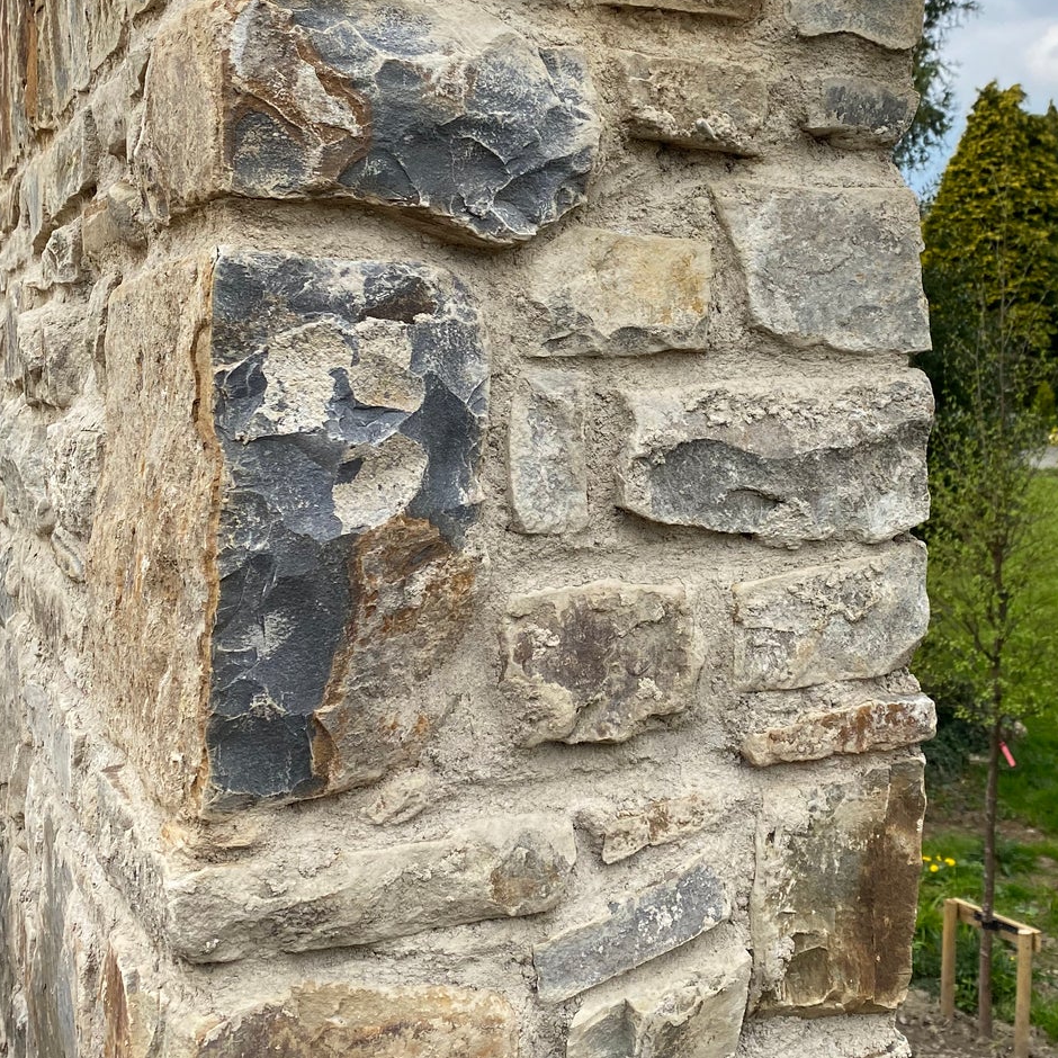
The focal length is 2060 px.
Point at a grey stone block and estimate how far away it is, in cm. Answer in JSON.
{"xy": [782, 458], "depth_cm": 153.8}
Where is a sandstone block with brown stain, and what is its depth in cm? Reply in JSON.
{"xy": [284, 521], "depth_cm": 133.5}
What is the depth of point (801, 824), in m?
1.563
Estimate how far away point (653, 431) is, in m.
1.482
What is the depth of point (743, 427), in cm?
151.9
